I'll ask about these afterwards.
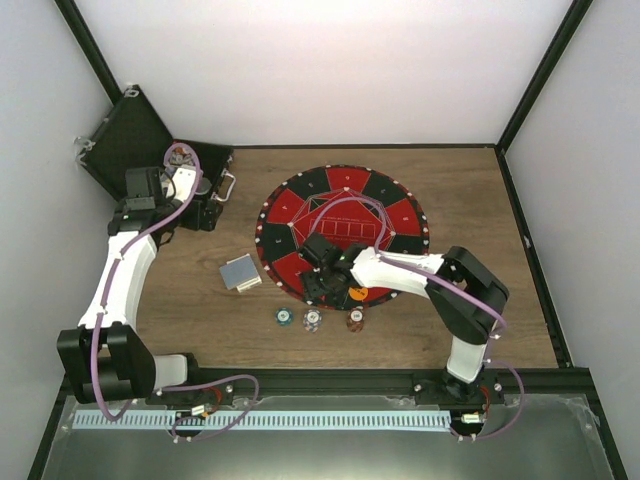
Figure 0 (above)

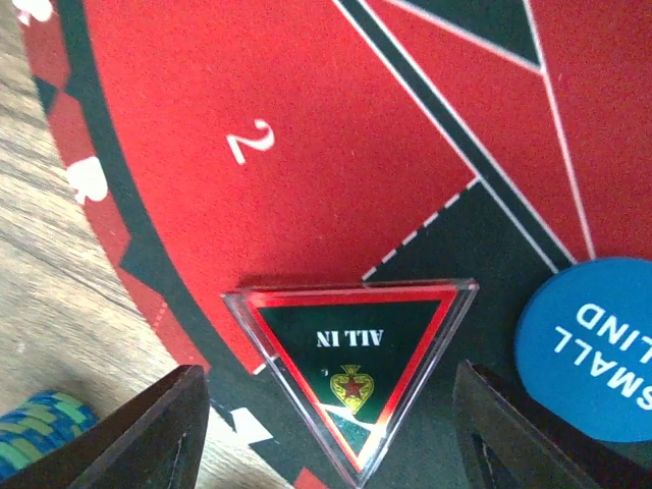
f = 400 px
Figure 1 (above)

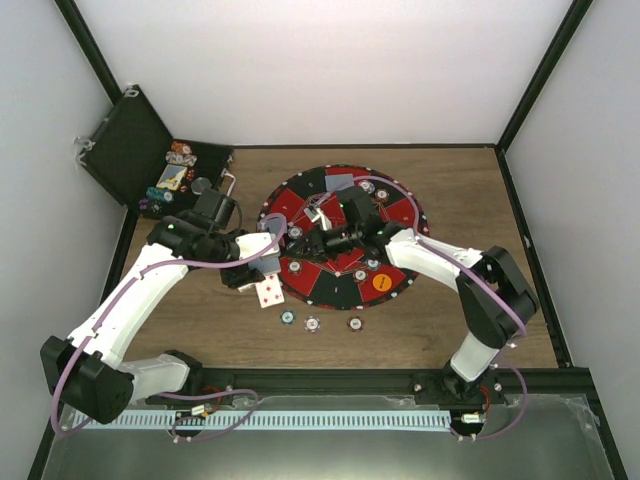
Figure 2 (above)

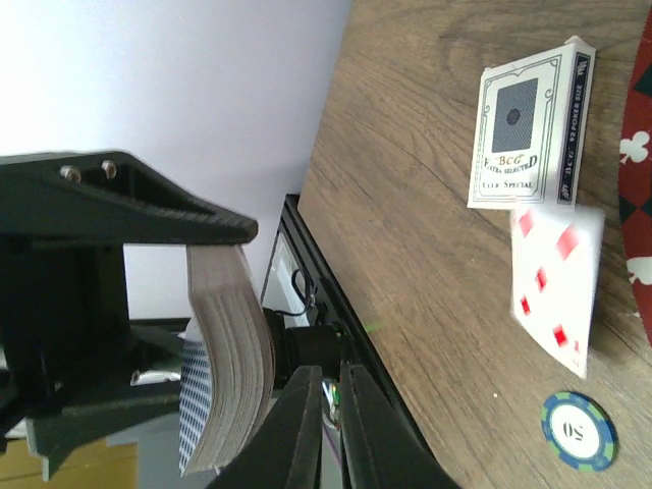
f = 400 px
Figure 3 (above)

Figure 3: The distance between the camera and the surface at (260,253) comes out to 741 millimeters.
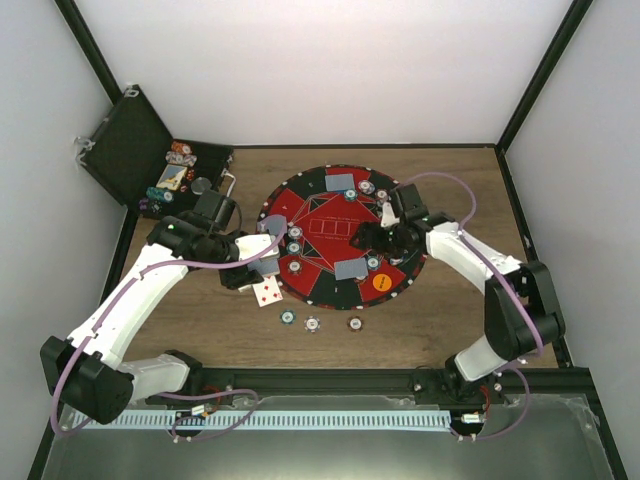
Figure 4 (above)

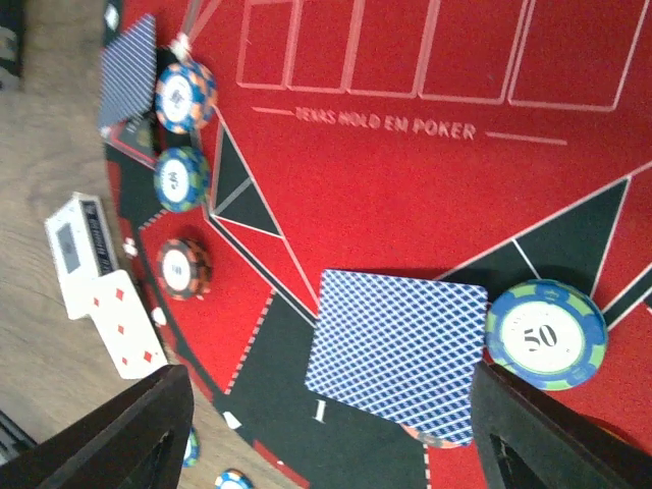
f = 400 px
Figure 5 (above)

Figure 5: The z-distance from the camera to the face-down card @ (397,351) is 174 millimeters.
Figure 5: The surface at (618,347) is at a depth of 142 millimeters.
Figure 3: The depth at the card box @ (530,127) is 227 millimeters.
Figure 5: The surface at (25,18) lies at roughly 376 millimeters from the camera.
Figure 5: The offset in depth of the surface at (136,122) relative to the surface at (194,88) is 45 millimeters.
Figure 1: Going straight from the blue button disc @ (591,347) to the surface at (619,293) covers 15 millimeters.
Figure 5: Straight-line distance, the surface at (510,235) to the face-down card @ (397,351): 68 millimeters.
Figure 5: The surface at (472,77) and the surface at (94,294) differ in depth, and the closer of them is the surface at (472,77).
